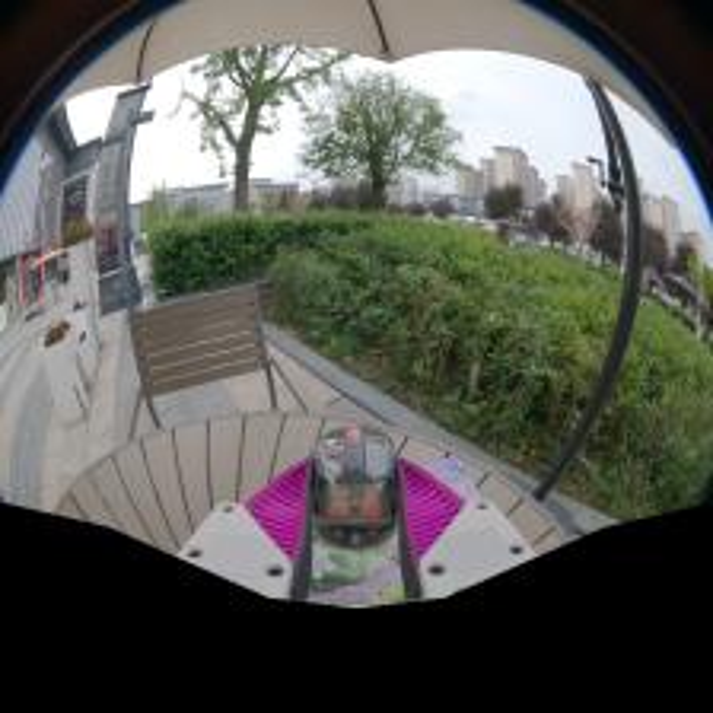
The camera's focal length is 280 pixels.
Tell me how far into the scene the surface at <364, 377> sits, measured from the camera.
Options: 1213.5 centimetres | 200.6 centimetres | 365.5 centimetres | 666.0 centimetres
200.6 centimetres

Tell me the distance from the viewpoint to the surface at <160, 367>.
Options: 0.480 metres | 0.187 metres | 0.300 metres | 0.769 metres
0.769 metres

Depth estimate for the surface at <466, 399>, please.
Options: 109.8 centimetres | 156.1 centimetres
156.1 centimetres

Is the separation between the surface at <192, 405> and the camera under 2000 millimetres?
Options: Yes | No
Yes

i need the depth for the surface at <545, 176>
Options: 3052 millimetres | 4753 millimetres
3052 millimetres

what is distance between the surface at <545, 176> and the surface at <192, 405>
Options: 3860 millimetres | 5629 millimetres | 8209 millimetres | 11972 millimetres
5629 millimetres

